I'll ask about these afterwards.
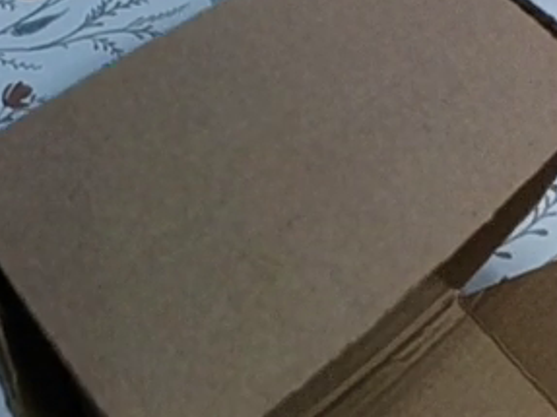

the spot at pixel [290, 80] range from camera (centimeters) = 10.4
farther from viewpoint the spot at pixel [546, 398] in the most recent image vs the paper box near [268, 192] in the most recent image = spot at pixel [546, 398] in the most recent image
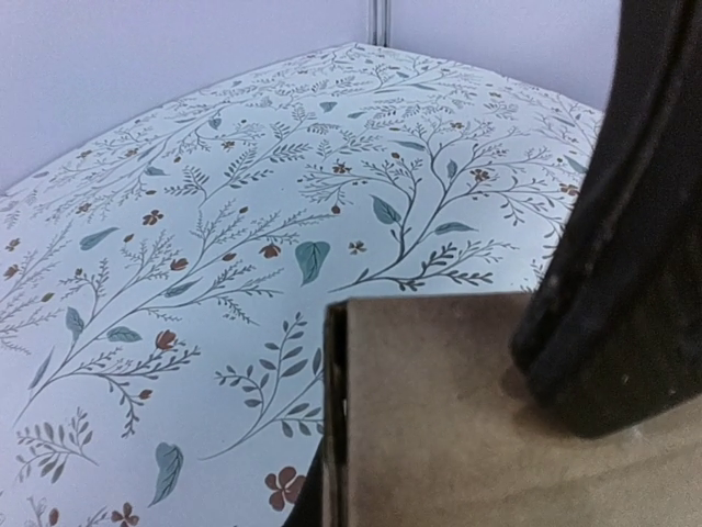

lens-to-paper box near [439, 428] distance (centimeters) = 4.0
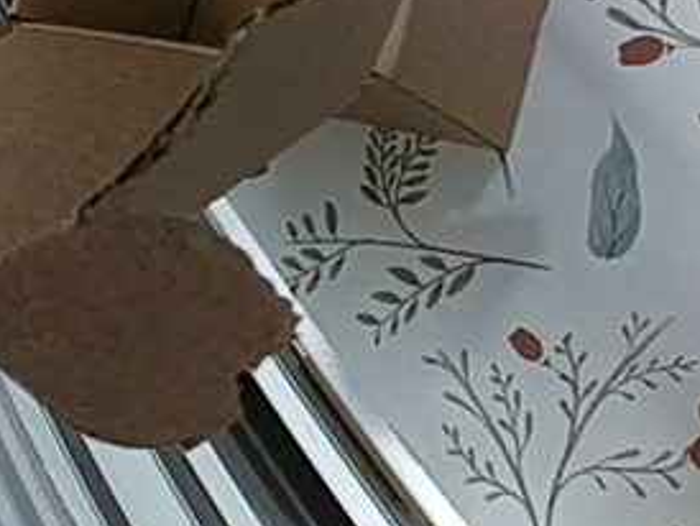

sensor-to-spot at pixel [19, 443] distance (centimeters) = 25.8
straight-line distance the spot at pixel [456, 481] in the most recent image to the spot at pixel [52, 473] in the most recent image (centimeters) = 13.1
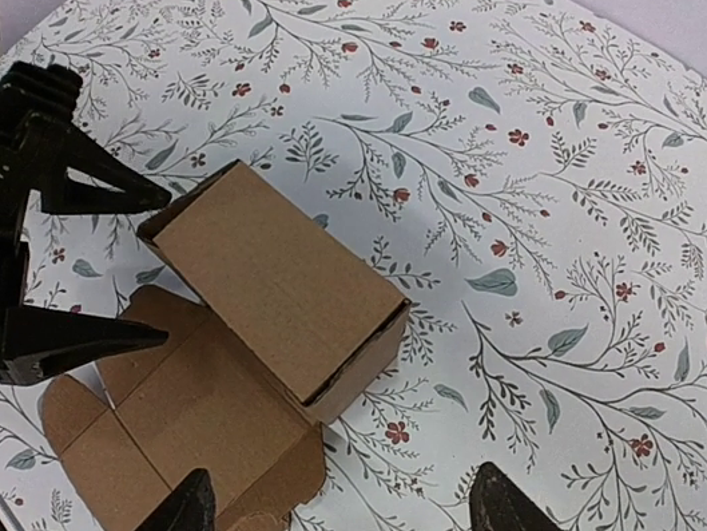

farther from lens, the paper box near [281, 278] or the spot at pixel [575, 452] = spot at pixel [575, 452]
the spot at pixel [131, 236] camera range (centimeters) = 31.8
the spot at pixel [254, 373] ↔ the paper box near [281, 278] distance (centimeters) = 9.7
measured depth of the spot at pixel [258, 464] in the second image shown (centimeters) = 12.6
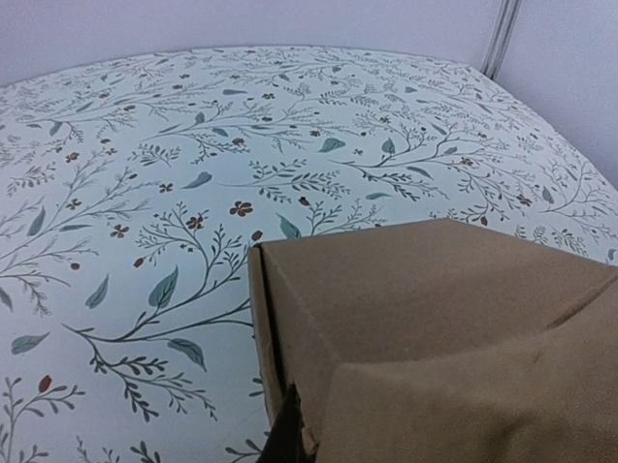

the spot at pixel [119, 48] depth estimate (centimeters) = 46.4
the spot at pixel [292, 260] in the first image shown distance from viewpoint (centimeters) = 9.0
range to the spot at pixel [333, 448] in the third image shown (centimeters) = 20.9
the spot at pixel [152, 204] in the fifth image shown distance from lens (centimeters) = 23.5
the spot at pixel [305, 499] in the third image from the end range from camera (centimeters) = 21.1
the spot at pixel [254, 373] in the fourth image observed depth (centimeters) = 26.1
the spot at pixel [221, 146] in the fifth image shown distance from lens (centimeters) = 29.5
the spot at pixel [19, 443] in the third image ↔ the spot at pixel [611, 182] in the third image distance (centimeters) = 19.2
